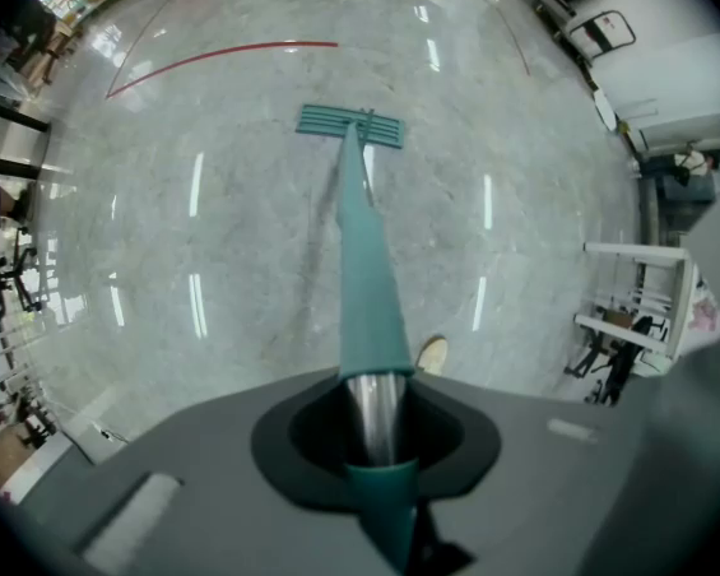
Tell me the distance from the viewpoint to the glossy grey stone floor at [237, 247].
50.1 cm.
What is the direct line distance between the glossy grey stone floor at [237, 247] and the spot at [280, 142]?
33.8 cm.
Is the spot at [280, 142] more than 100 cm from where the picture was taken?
No.
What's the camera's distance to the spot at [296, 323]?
58.2 cm.
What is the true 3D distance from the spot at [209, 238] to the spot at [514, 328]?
126.0 cm.
